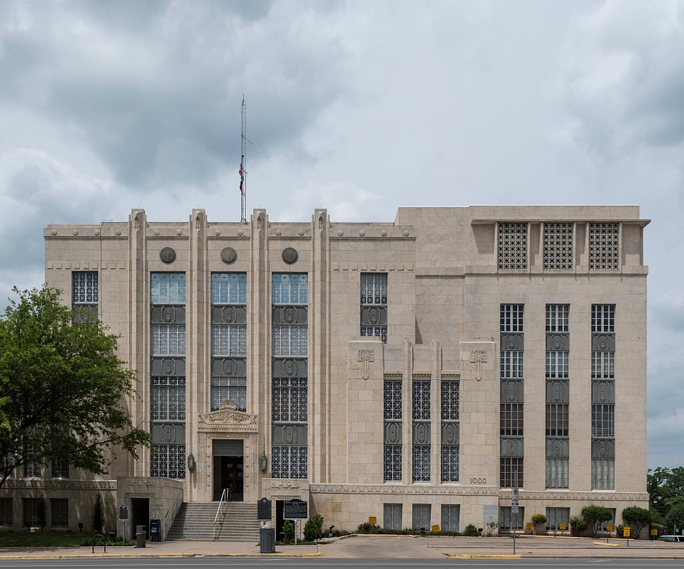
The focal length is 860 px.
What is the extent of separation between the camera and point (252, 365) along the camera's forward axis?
54.4m

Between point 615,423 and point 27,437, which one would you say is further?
point 615,423

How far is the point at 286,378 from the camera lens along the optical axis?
180 feet

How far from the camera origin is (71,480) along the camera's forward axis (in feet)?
176

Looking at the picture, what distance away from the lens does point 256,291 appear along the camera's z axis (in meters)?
54.5

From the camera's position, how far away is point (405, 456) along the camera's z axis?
51.9m

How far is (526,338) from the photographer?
181 feet

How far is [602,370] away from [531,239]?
9.56m

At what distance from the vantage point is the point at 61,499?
53.6 meters

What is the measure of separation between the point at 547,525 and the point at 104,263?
32.6 m

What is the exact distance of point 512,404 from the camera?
5500 cm

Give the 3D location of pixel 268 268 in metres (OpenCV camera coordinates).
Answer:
(-4.70, -1.03, 55.00)

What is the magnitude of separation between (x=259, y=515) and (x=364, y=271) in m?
17.5

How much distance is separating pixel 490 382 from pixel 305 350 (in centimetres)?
1182

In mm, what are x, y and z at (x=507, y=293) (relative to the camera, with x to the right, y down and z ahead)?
(10757, 563, 55500)

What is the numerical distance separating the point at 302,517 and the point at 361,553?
5.75 meters

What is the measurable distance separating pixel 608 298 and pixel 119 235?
31773 millimetres

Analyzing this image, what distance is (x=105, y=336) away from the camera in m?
49.2

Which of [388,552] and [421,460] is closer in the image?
[388,552]

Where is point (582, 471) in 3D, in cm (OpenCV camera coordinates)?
(1523, 1182, 5431)

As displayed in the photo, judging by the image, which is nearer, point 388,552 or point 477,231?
point 388,552
